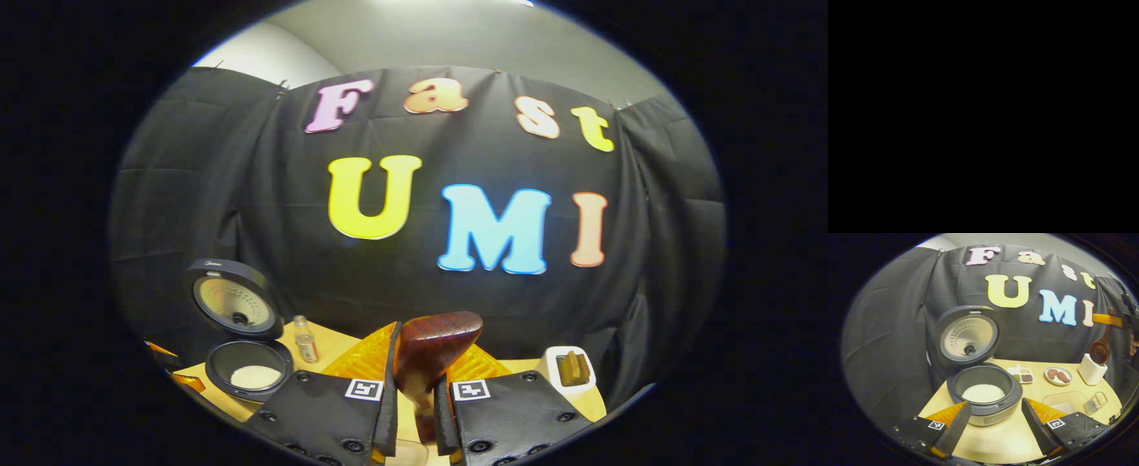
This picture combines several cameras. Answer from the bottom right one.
distance the point at (957, 323) to the open rice cooker at (982, 384) (centimeters) ... 33
closest to lens, the point at (957, 323) or the open rice cooker at (982, 384) ... point at (957, 323)
the point at (1078, 389) depth (centimeters) ... 37
shallower of the point at (1030, 406) and the point at (1042, 288) ... point at (1030, 406)
the point at (1043, 398) distance from lens (centimeters) ... 39
the point at (1043, 398) ↔ the point at (1050, 317) distance (centimeters) ... 66
sensor-to-point at (938, 318) distance (centimeters) ... 77
the point at (1050, 317) distance from lens (centimeters) ... 65
